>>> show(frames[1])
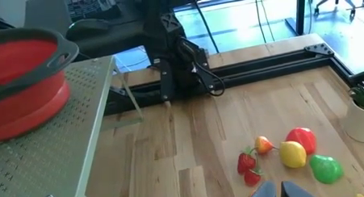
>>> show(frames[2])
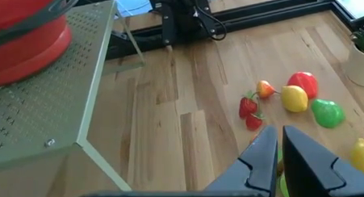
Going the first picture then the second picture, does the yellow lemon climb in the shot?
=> Yes.
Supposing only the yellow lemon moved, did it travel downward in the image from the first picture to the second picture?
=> No.
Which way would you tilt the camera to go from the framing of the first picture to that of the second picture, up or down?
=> Down.
